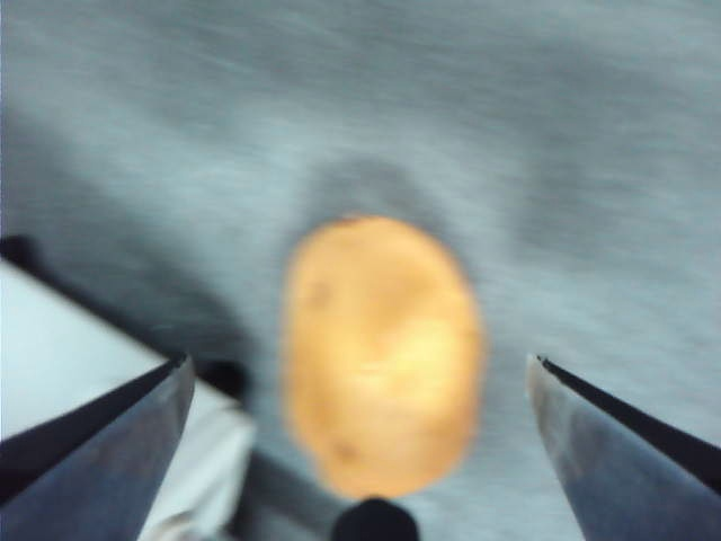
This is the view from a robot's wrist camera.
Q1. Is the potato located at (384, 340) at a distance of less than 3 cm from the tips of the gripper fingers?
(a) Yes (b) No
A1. (a)

